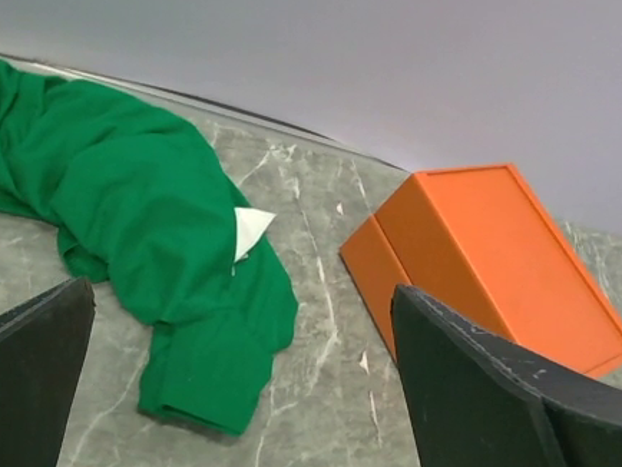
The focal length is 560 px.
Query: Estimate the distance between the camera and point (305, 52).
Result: The camera's distance to point (305, 52) comes out to 63.5 cm.
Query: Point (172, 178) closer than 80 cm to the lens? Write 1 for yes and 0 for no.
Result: 1
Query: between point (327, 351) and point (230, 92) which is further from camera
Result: In this photo, of point (327, 351) and point (230, 92), the more distant one is point (230, 92).
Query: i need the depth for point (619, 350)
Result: From where the picture was taken, point (619, 350) is about 54.2 cm away.
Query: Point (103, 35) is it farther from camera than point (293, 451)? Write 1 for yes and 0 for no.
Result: 1
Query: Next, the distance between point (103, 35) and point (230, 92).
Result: Going straight from point (103, 35) to point (230, 92) covers 15.9 cm.
